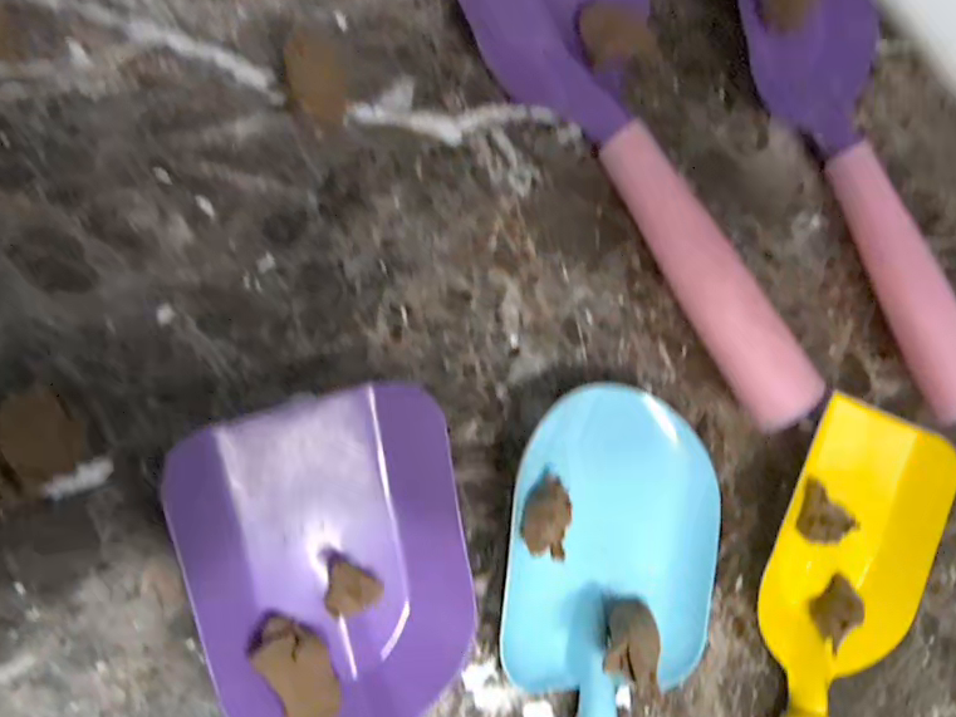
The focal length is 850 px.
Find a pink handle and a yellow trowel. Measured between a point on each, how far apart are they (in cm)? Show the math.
Pink handle: pixel (770, 373), depth: about 26.3 cm
Yellow trowel: pixel (879, 479), depth: about 29.8 cm
Gap across the image: about 5.8 cm
Depth gap = 29.8 - 26.3 = 3.5 cm
Straight-line distance = sqrt(gap across the image^2 + depth gap^2) = sqrt(5.8^2 + 3.5^2) = 6.8 cm
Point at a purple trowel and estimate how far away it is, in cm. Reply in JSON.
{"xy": [812, 65], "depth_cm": 31.1}
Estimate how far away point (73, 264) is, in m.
0.210
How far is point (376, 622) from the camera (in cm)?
23.0
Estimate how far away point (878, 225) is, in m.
0.308
